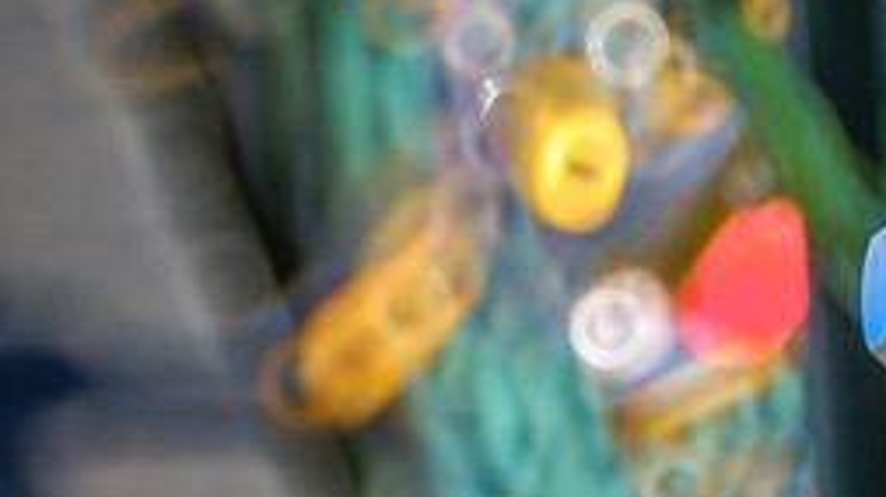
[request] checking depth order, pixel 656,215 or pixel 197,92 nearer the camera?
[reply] Pixel 656,215 is the nearer one.
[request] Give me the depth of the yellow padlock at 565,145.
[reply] It's roughly 84.7 cm from the lens.
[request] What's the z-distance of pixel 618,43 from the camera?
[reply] Pixel 618,43 sits about 82.4 cm away.
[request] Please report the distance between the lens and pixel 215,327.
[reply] Somewhere near 99.5 cm.
